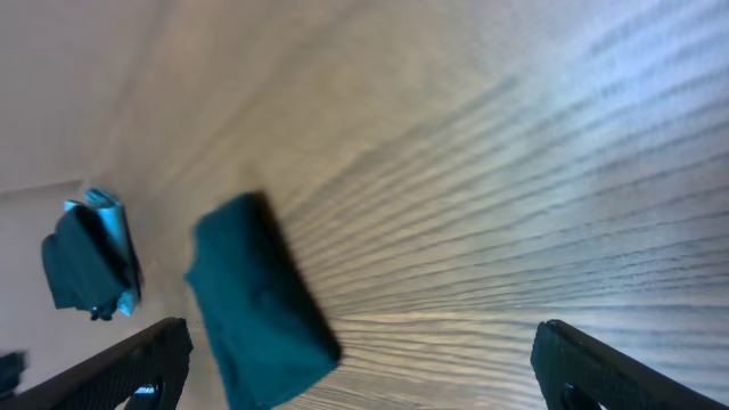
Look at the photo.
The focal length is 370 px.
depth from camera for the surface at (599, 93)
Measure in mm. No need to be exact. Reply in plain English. Roughly 162 mm from the viewpoint.
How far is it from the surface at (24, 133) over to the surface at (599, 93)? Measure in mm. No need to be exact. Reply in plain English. About 777 mm apart.
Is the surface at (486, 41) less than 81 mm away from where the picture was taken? Nope
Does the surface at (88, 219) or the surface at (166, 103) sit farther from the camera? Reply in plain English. The surface at (88, 219) is the more distant one.
